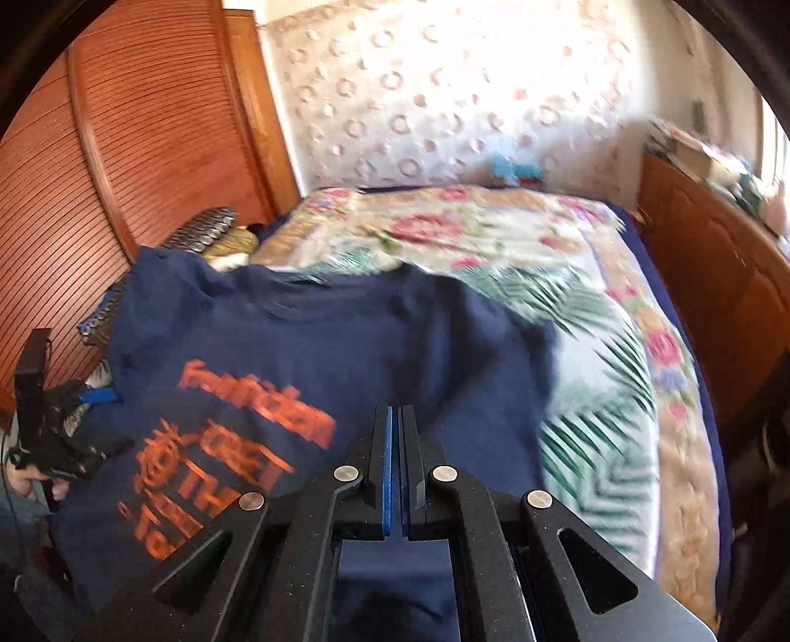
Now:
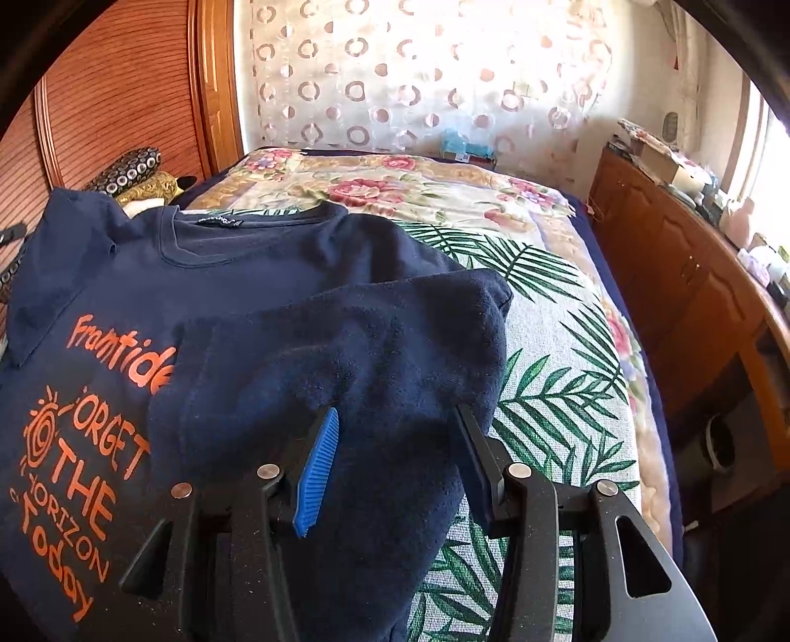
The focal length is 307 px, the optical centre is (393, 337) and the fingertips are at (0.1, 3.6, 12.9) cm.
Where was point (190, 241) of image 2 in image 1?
[288, 298]
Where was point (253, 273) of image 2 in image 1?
[351, 326]
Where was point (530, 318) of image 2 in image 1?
[571, 351]
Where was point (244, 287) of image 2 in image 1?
[347, 336]
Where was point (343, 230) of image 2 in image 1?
[423, 291]
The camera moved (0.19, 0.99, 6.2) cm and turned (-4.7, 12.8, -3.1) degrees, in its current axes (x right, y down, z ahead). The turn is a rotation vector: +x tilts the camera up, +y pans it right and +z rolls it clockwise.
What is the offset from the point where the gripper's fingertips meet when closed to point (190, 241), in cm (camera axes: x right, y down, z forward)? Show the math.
Match in image 1: (288, 298)
Lens distortion: too large to triangulate
Estimated depth ~ 22.1 cm
Right of the camera ~ -18.1 cm
Down from the camera ~ -8.6 cm
From the fingertips = (right, down, depth) - fingertips = (-18.1, -8.6, 22.1) - (0.1, 3.6, 12.9) = (-18.2, -12.2, 9.2) cm
Between the fingers? no
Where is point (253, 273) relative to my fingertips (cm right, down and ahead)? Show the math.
Match in image 1: (351, 326)
Lens distortion: too large to triangulate
Estimated depth ~ 19.2 cm
Right of the camera ~ -9.6 cm
Down from the camera ~ -4.4 cm
From the fingertips = (right, down, depth) - fingertips = (-9.6, -4.4, 19.2) - (0.1, 3.6, 12.9) = (-9.7, -8.0, 6.3) cm
Between the fingers? no
